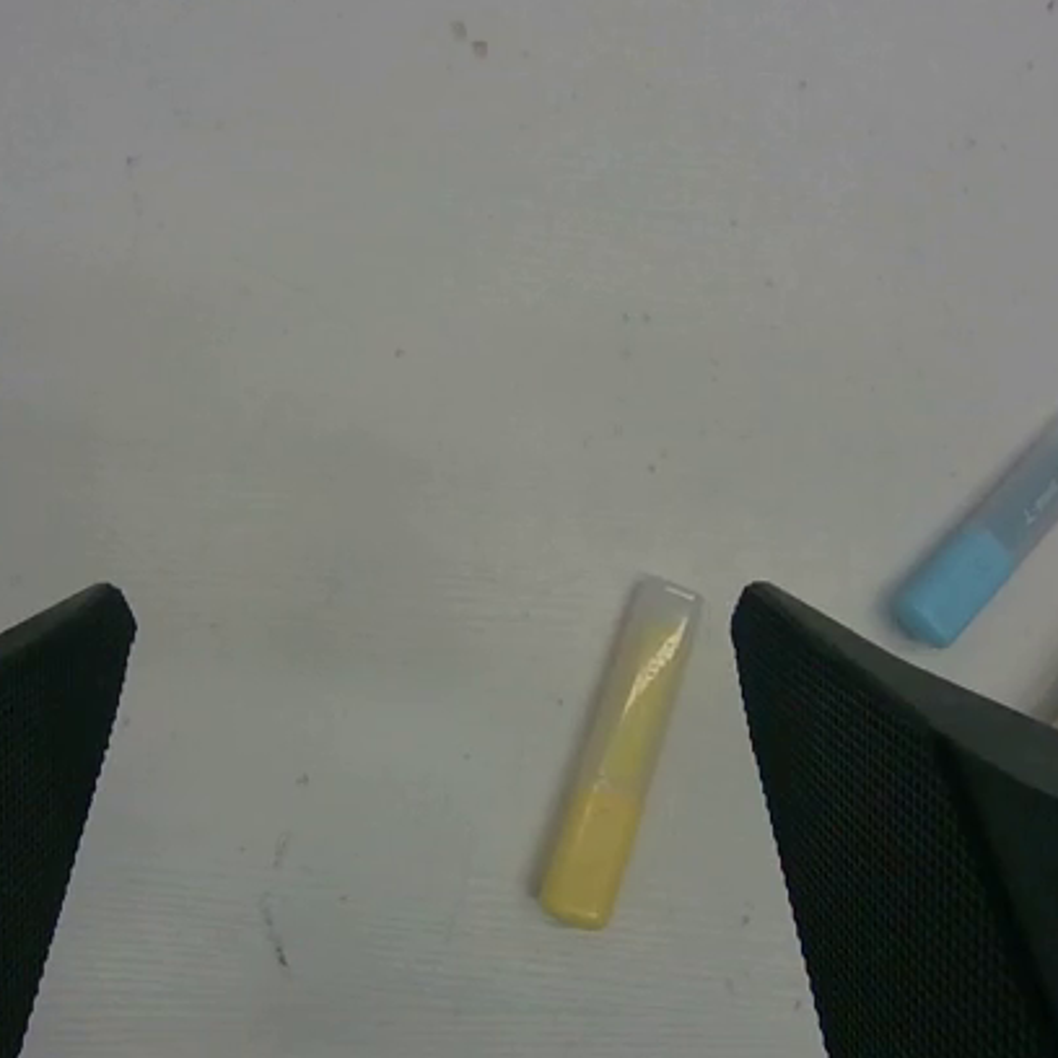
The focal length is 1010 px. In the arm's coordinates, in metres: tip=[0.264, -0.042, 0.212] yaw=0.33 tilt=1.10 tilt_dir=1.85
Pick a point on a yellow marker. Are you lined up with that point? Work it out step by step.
Yellow marker: pixel (657, 631)
Spot straight below the gripper: (385, 714)
Gap right in the image ≈ 0.094 m
Gap up in the image ≈ 0.029 m
Image right, in the arm's axes = (cos(yaw), sin(yaw)) = (cos(0.33), sin(0.33)) = (0.946, 0.324)
Image up, in the arm's axes = (-sin(yaw), cos(yaw)) = (-0.324, 0.946)
Move = gap right × image right + gap up × image up = 0.094 × (0.946, 0.324) + 0.029 × (-0.324, 0.946) = (0.080, 0.058) m
New position = tip + move = (0.264, -0.042) + (0.080, 0.058) = (0.344, 0.016) m
Length of the move = √(0.080² + 0.058²) = 0.099 m
Lined up (within 0.02 m)? 0.099 ≥ 0.02, so no
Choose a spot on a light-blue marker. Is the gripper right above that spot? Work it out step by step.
Light-blue marker: pixel (945, 592)
Spot straight below the gripper: (385, 714)
Gap right in the image ≈ 0.196 m
Gap up in the image ≈ 0.042 m
Image right, in the arm's axes = (cos(yaw), sin(yaw)) = (cos(0.33), sin(0.33)) = (0.946, 0.324)
Image up, in the arm's axes = (-sin(yaw), cos(yaw)) = (-0.324, 0.946)
Move = gap right × image right + gap up × image up = 0.196 × (0.946, 0.324) + 0.042 × (-0.324, 0.946) = (0.172, 0.103) m
New position = tip + move = (0.264, -0.042) + (0.172, 0.103) = (0.436, 0.061) m
Length of the move = √(0.172² + 0.103²) = 0.200 m
Lined up (within 0.02 m)? 0.200 ≥ 0.02, so no
